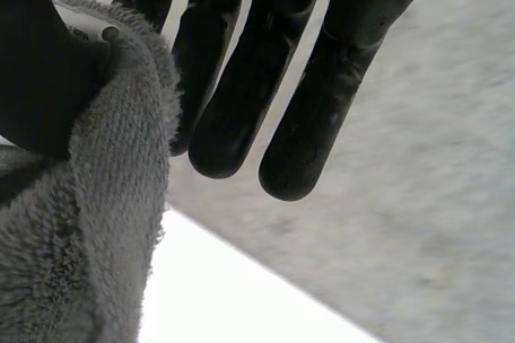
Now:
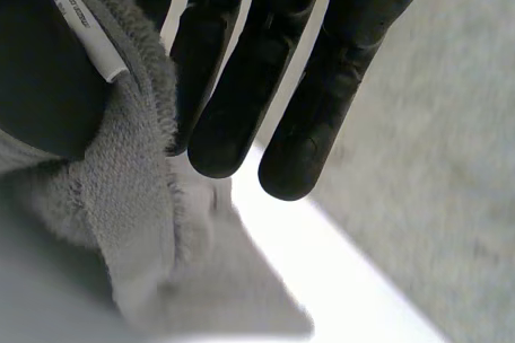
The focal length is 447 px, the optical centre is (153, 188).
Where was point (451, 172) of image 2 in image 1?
[380, 220]
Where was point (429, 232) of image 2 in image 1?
[379, 276]
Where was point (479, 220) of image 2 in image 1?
[415, 256]
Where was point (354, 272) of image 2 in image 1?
[328, 340]
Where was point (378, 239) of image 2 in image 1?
[338, 292]
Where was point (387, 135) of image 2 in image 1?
[318, 200]
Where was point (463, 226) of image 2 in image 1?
[404, 264]
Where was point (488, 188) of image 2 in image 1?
[414, 228]
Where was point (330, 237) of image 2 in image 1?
[297, 308]
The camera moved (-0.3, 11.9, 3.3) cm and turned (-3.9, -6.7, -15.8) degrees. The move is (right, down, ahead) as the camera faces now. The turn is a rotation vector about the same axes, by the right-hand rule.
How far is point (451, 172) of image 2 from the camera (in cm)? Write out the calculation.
Same point in image 1: (380, 220)
Lens distortion: small
Without the rotation = (380, 220) rotated by (3.9, 6.7, 15.8) degrees = (433, 263)
Shift in y = 263 − 172 = 91 px
Pixels from centre = 263 − 188 = 75 px
Depth = (focal length × move down − pixels from centre × move ahead) ÷ shift = (447 × 11.9 − 75 × 3.3) ÷ 91 = (5319.3 − 247.5) ÷ 91 = 5071.8 ÷ 91 = 55.7 cm
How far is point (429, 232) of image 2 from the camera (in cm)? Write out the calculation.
Same point in image 1: (379, 276)
Lens distortion: small
Without the rotation = (379, 276) rotated by (3.9, 6.7, 15.8) degrees = (413, 318)
Shift in y = 318 − 232 = 86 px
Pixels from centre = 318 − 188 = 130 px
Depth = (focal length × move down − pixels from centre × move ahead) ÷ shift = (447 × 11.9 − 130 × 3.3) ÷ 86 = (5319.3 − 429) ÷ 86 = 4890.3 ÷ 86 = 56.9 cm
